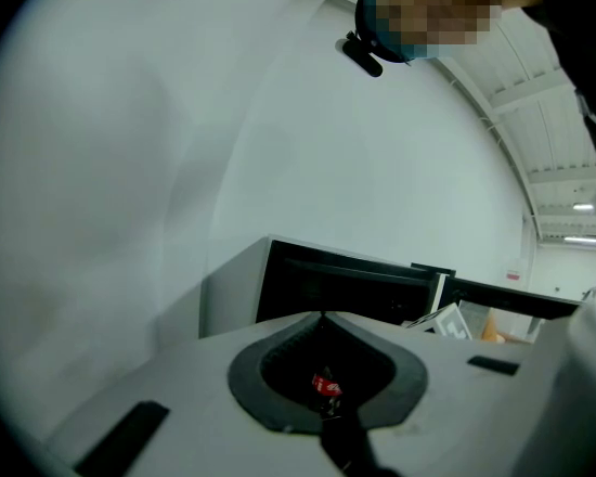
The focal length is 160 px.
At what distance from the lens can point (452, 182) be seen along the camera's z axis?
786mm

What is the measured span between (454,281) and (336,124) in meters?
0.657

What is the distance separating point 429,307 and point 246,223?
1.781 ft

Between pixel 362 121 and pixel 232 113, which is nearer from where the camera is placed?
pixel 232 113

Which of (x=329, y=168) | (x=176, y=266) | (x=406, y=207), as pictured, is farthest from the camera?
(x=406, y=207)

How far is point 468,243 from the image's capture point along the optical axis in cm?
89.4

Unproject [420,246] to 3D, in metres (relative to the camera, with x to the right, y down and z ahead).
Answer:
(0.655, 0.052, 0.734)

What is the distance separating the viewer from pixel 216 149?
1.443 ft

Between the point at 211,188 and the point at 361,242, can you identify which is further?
the point at 361,242

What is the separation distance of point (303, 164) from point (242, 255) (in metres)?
0.368

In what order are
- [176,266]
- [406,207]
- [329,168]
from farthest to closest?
[406,207] > [329,168] > [176,266]

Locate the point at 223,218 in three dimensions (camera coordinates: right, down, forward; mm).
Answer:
(-228, -59, 484)

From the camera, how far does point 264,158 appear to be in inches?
19.71

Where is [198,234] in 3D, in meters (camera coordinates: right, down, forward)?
(-0.291, -0.008, 0.450)

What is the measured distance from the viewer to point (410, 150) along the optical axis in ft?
2.180

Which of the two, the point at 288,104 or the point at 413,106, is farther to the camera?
the point at 413,106

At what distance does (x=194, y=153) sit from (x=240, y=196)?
19.4 centimetres

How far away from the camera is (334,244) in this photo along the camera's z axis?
0.597m

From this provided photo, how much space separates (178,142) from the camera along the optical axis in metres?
0.384

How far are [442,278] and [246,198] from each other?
22.11 inches

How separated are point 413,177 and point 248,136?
2.572 ft

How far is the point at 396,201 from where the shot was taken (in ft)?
2.179

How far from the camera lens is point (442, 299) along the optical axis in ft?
0.846
